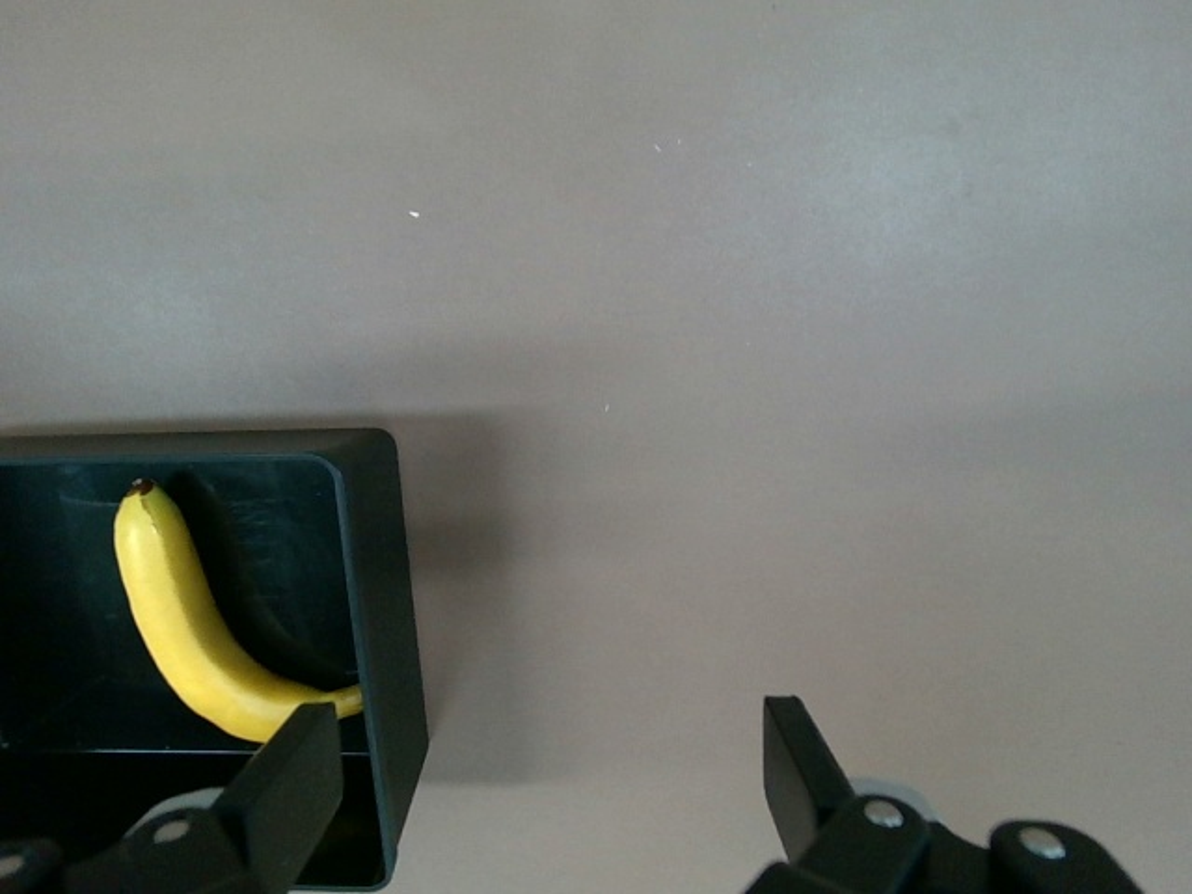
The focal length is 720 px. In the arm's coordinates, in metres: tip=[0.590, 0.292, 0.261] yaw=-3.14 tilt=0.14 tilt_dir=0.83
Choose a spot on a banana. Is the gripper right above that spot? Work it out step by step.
Banana: pixel (200, 660)
Spot straight below the gripper: (620, 453)
Error right in the image ≈ -0.248 m
Error up in the image ≈ -0.119 m
Image right, in the arm's axes = (cos(yaw), sin(yaw)) = (cos(-3.14), sin(-3.14)) = (-1.000, -0.002)
Image up, in the arm's axes = (-sin(yaw), cos(yaw)) = (0.002, -1.000)
Move = error right × image right + error up × image up = -0.248 × (-1.000, -0.002) + (-0.119) × (0.002, -1.000) = (0.248, 0.119) m
New position = tip + move = (0.590, 0.292) + (0.248, 0.119) = (0.838, 0.411) m
Length of the move = √(0.248² + 0.119²) = 0.275 m
Lined up (within 0.02 m)? 0.275 ≥ 0.02, so no
